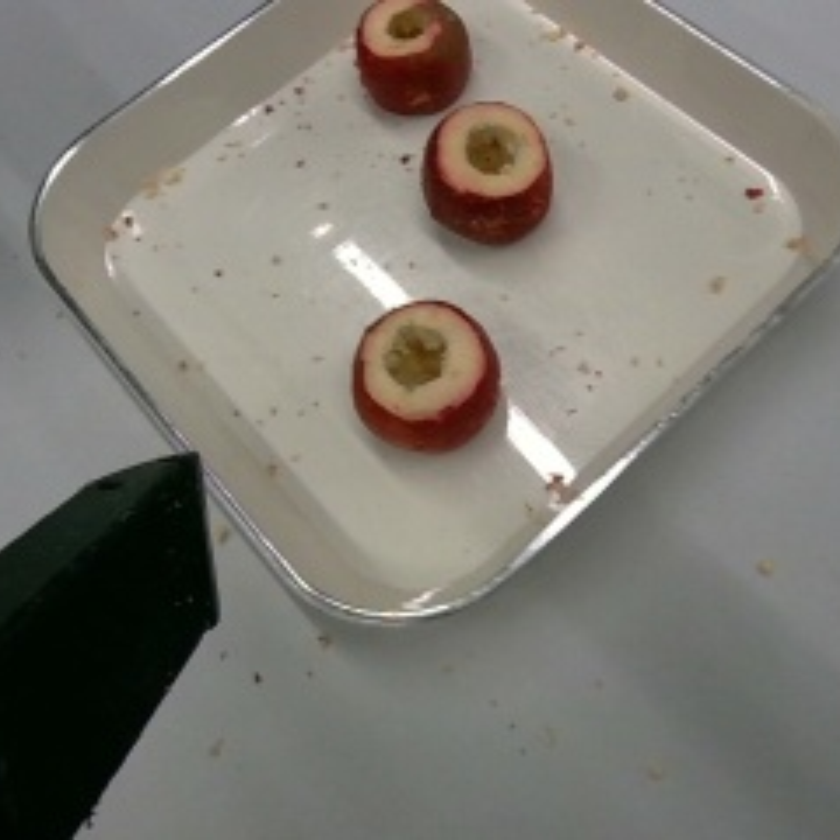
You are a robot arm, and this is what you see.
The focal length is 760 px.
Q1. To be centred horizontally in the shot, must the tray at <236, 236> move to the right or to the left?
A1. right

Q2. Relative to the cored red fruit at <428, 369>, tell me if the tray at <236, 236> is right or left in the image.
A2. left

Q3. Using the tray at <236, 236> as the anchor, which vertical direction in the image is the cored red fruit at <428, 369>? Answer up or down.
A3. down

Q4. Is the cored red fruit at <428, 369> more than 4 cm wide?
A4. no

